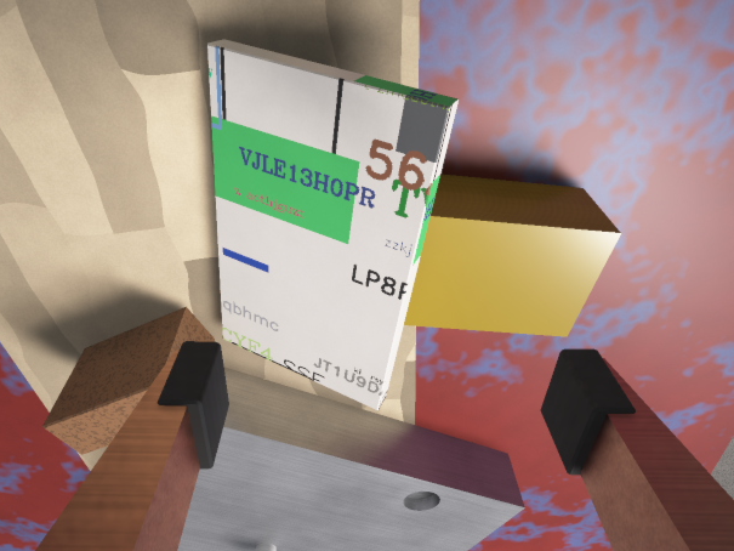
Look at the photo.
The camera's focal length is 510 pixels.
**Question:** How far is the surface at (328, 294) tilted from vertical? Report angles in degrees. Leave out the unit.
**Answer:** 63

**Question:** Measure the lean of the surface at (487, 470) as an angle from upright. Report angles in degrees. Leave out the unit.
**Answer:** 0

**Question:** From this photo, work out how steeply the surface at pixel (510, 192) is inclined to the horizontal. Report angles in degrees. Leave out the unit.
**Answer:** 90

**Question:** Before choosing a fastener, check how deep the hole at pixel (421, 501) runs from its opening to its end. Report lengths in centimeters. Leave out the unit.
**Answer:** 0.7

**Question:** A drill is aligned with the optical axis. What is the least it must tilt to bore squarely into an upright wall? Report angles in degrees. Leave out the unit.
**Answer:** 53

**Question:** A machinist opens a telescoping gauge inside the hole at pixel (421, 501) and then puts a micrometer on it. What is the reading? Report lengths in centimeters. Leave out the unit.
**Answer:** 2.1

